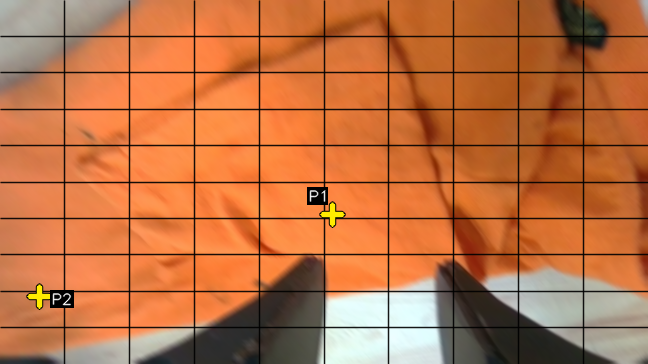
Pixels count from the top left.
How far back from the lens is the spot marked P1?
21.0 cm.

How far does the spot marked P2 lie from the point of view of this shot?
37.4 cm.

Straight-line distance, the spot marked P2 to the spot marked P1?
26.9 cm.

